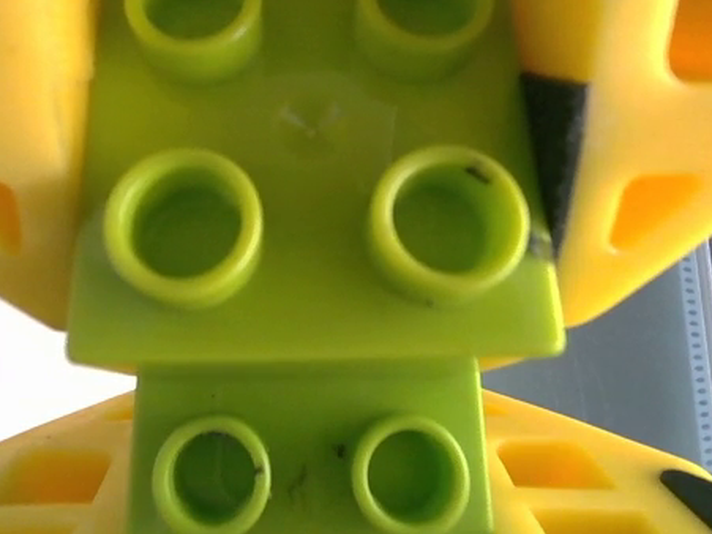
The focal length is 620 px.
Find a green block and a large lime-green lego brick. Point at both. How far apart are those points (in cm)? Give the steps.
Green block: pixel (319, 463), depth ≈ 5.2 cm
Large lime-green lego brick: pixel (313, 120), depth ≈ 5.1 cm
Gap in the image plane ≈ 2.9 cm
Depth gap = 5.2 - 5.1 = 0.1 cm
Total distance = sqrt(gap in the image plane^2 + depth gap^2) = sqrt(2.9^2 + 0.1^2) = 2.9 cm
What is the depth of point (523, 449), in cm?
6.7
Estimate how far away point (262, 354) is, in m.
0.05
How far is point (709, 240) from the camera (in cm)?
69.5
